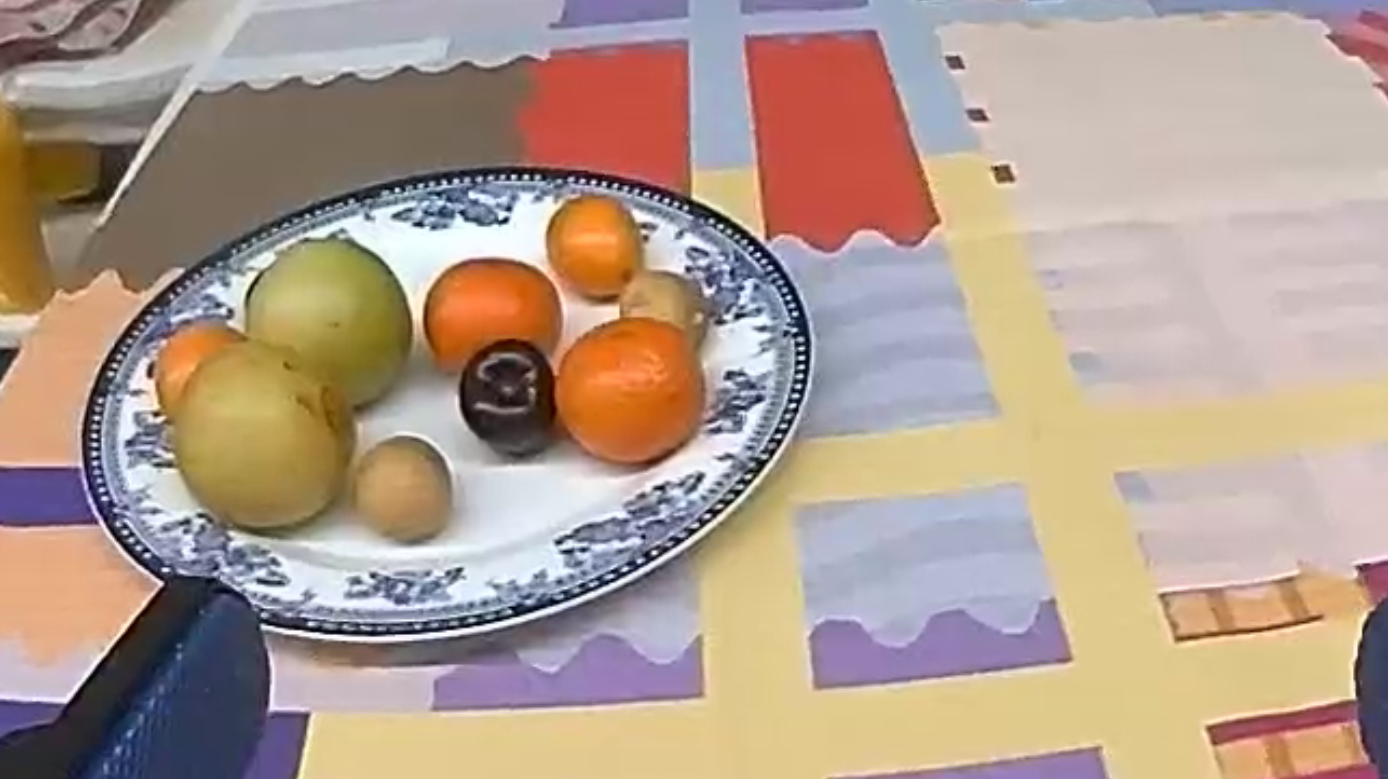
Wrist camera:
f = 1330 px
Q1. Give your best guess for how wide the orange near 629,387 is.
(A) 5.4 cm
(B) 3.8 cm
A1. B

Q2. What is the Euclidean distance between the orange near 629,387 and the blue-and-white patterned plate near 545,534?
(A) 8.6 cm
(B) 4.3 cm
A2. B

